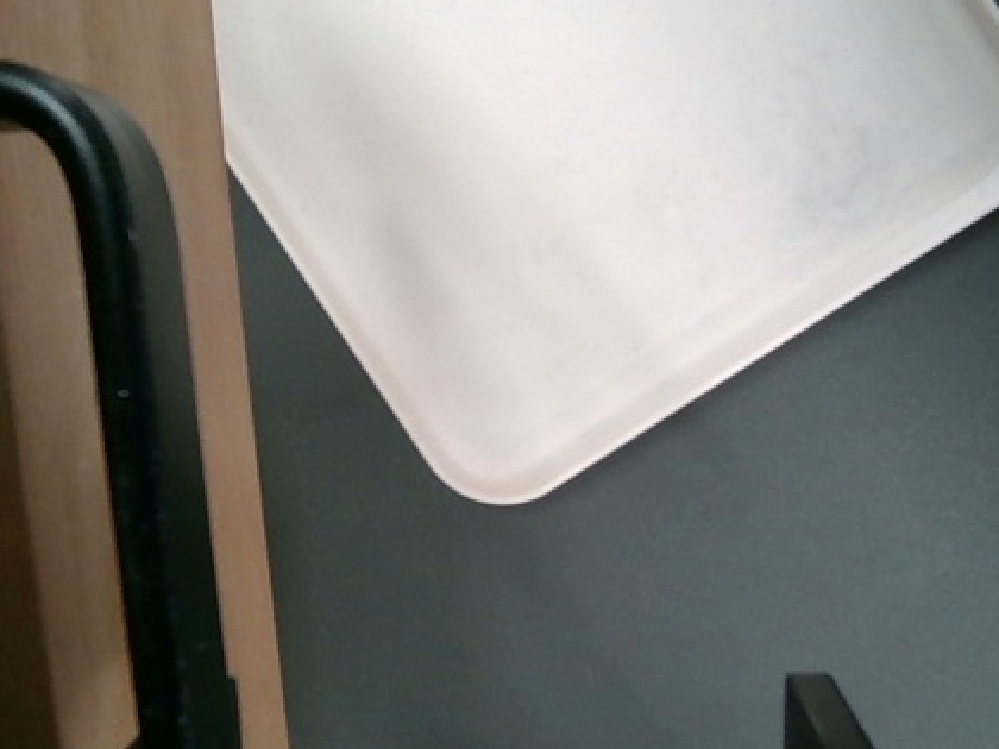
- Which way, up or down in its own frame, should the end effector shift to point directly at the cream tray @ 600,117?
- up
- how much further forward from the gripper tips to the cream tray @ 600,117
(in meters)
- 0.218 meters
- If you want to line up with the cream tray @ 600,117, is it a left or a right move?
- right
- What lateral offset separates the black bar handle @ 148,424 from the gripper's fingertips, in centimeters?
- left 3.9 centimeters
